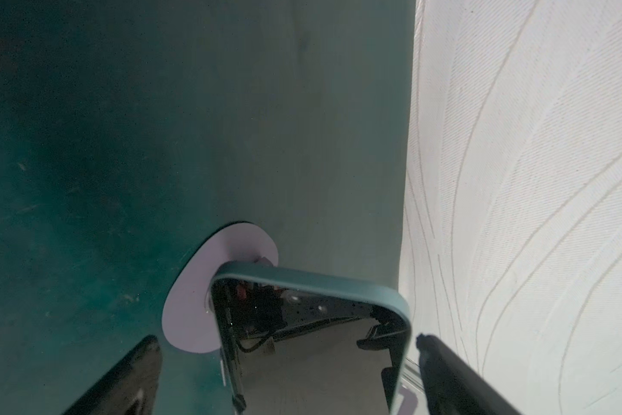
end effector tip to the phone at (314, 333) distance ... 13 millimeters
